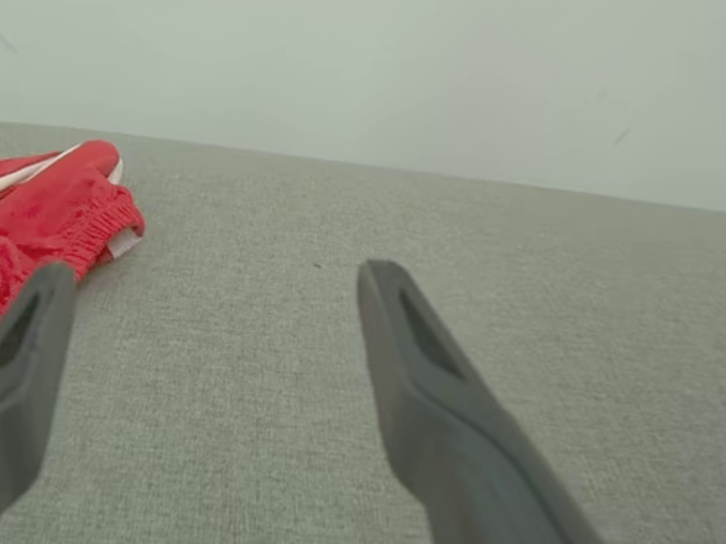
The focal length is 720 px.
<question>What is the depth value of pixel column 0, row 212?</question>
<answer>29.3 cm</answer>
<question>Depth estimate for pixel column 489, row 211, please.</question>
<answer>44.0 cm</answer>
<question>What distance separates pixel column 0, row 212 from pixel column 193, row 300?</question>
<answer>9.6 cm</answer>
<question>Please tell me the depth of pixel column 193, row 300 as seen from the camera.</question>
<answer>29.6 cm</answer>
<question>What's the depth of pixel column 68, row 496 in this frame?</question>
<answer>20.8 cm</answer>
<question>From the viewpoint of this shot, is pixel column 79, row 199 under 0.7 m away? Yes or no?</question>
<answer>yes</answer>
